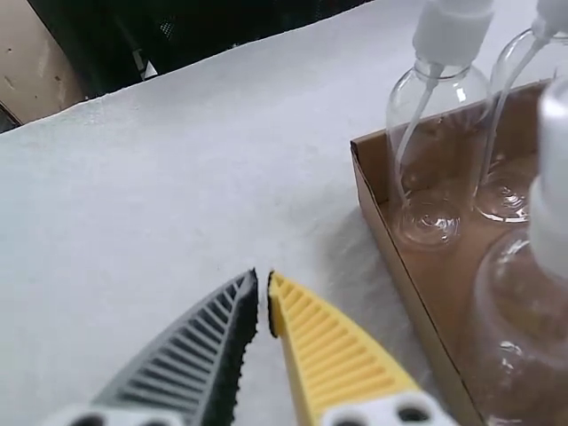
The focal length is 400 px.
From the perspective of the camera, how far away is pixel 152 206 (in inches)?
11.28

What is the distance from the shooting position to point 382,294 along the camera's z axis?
0.679ft

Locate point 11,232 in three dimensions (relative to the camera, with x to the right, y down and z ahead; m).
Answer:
(-0.203, 0.015, 0.298)

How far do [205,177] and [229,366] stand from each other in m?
0.21

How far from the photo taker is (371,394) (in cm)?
8.3

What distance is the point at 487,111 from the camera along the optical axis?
17.0cm

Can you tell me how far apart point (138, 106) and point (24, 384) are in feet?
0.83

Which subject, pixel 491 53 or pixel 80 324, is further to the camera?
pixel 491 53

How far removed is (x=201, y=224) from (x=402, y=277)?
144 mm

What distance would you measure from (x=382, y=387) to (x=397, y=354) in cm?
11.0

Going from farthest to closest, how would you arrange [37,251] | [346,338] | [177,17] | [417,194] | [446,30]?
[177,17], [37,251], [417,194], [446,30], [346,338]

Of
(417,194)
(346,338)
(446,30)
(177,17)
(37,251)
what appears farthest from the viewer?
(177,17)

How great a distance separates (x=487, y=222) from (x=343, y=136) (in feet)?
0.39

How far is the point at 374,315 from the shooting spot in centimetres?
20.0

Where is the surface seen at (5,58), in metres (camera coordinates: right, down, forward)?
(-0.559, -0.307, 0.798)

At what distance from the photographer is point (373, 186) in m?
0.23

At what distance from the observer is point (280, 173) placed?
28.2 centimetres

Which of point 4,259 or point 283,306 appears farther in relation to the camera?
point 4,259

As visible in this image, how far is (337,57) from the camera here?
0.36 m

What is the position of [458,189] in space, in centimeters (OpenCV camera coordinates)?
(9.2, -1.2, 21.3)

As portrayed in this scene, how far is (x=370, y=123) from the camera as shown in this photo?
0.30m

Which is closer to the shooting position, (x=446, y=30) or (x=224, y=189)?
(x=446, y=30)

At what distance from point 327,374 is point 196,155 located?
25.0 cm
